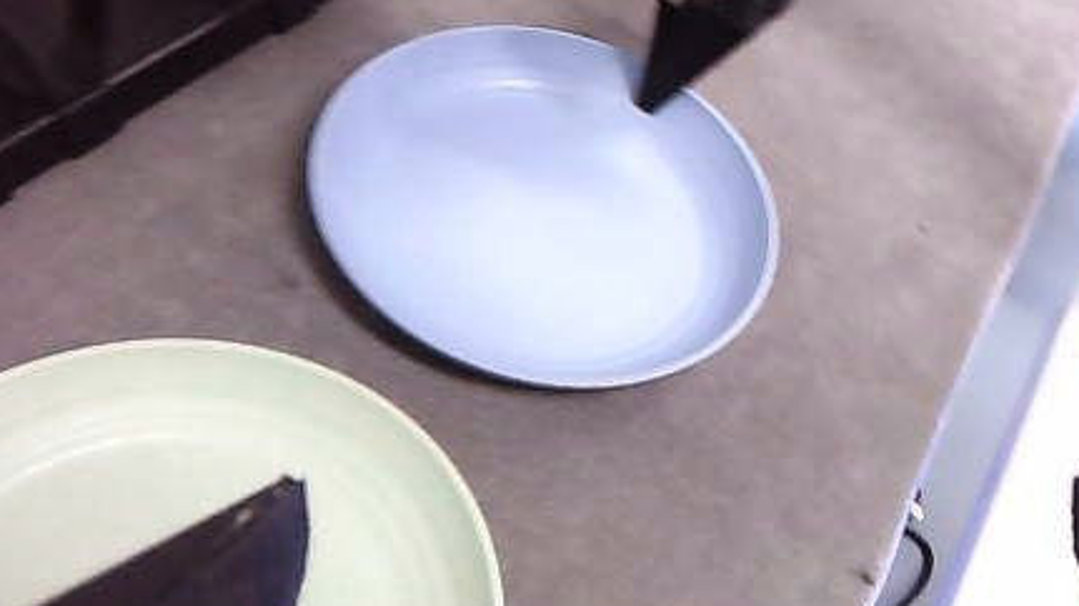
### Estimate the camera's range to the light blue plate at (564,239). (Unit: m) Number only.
0.502

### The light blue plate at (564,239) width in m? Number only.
0.202

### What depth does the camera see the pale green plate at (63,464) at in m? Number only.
0.366

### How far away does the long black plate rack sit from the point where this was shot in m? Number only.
0.465

